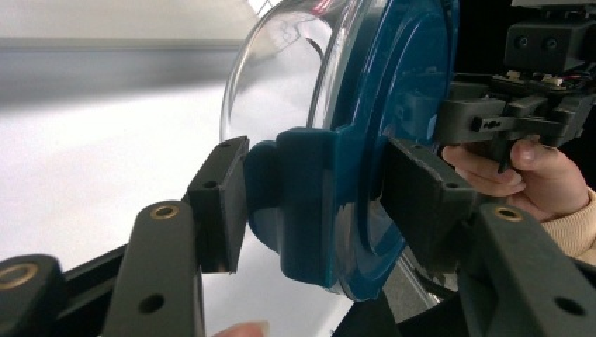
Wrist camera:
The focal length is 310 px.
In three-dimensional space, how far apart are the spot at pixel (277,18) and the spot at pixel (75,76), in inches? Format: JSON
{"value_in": 7.2}
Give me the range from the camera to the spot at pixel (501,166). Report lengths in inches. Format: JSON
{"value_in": 8.7}
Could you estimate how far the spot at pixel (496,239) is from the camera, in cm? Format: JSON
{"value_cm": 6.1}
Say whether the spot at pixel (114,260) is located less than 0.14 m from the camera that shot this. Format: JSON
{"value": true}
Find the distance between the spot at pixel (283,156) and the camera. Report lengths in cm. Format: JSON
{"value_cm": 9.3}
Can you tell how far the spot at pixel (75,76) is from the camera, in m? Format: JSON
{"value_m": 0.226}
